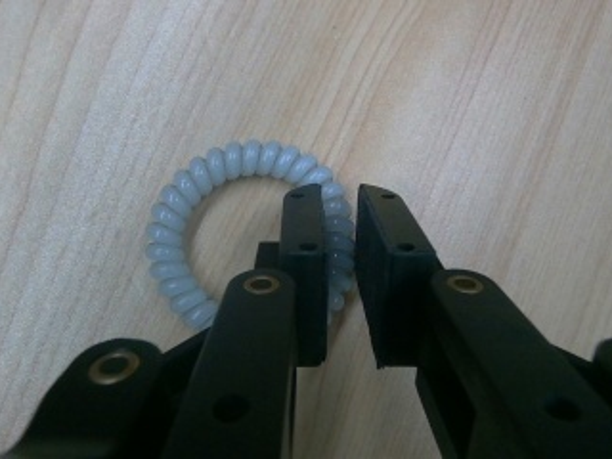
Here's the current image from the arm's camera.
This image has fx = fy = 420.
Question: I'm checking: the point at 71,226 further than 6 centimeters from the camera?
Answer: Yes

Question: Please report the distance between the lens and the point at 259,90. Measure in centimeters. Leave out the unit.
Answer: 11.3

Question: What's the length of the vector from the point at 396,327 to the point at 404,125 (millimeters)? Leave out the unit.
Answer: 60

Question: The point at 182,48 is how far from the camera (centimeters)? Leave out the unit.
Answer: 11.2

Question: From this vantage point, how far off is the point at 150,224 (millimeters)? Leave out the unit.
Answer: 102

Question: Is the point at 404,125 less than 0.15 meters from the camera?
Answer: Yes

